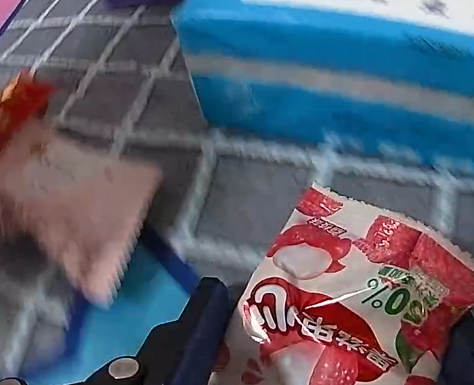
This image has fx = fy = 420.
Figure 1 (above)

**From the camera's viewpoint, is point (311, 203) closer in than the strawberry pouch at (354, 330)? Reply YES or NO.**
NO

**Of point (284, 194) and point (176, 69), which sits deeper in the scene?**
point (176, 69)

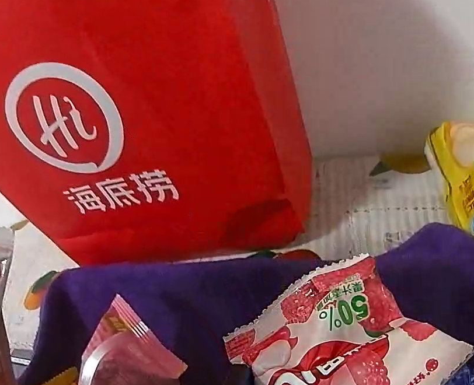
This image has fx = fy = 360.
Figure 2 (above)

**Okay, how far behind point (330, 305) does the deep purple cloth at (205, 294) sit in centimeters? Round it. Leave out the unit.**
12

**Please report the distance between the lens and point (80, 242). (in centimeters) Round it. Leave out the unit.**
29

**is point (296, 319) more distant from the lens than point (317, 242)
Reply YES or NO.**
NO

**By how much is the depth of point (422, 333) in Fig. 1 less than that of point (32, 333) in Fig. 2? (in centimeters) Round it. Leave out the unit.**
22

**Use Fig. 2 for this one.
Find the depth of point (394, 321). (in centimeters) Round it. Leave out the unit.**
10

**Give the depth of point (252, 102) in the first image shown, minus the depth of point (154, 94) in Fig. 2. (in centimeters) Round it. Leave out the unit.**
-3

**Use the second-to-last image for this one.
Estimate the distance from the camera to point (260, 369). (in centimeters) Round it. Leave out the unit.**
9

